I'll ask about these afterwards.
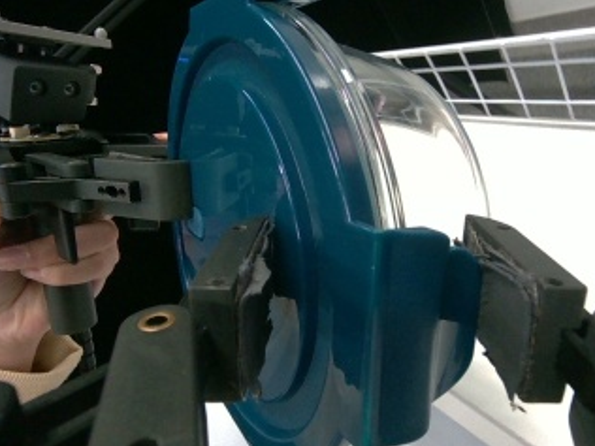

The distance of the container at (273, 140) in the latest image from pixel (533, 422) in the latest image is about 311mm.
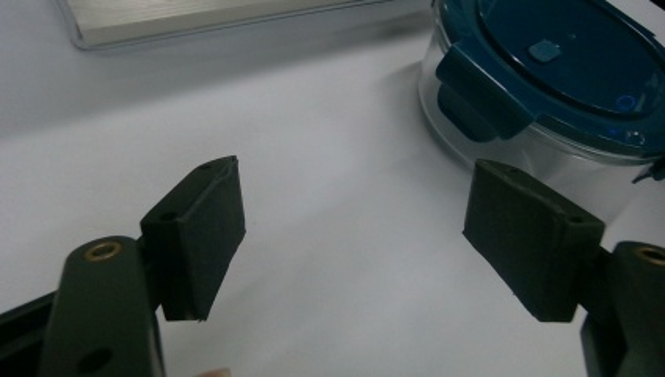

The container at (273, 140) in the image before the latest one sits 98mm from the camera.
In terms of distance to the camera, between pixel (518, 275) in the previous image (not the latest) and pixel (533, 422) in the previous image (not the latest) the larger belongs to pixel (533, 422) in the previous image (not the latest).
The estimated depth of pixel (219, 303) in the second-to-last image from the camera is 67mm.
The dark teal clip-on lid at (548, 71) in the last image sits 152mm from the camera.
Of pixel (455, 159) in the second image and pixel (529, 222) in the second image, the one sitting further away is pixel (455, 159) in the second image.
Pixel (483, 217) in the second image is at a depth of 100mm.
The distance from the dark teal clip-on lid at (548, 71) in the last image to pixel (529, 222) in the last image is 104mm.
